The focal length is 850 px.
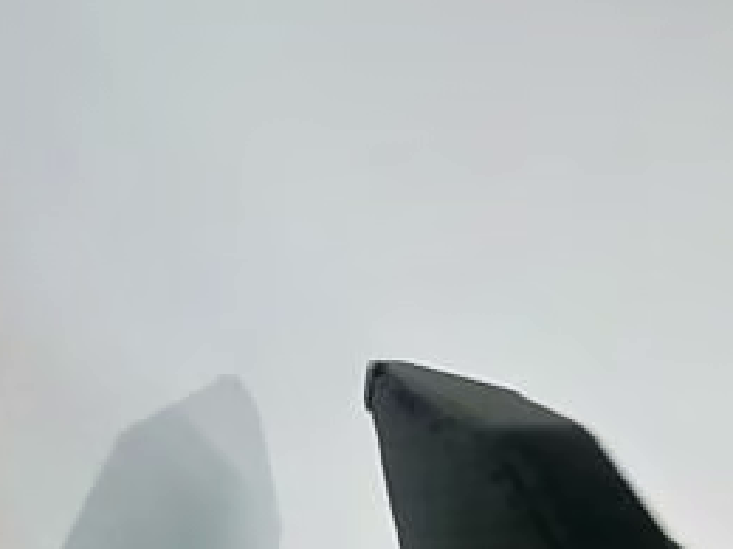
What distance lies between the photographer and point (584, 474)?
72 millimetres

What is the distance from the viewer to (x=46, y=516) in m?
0.102

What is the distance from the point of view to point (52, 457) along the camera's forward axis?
4.13 inches

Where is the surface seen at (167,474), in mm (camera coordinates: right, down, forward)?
(-27, 28, 115)

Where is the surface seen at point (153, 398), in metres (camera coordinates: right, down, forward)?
(-0.029, 0.017, 0.117)

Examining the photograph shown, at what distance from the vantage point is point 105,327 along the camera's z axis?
0.381 ft

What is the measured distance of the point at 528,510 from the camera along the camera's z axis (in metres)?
0.069

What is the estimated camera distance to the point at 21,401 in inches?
4.12

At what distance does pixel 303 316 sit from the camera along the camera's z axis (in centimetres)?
13.8

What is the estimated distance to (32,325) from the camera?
11.0cm

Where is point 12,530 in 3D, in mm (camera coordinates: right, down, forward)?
(-43, 32, 98)

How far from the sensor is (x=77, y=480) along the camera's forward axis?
106 millimetres
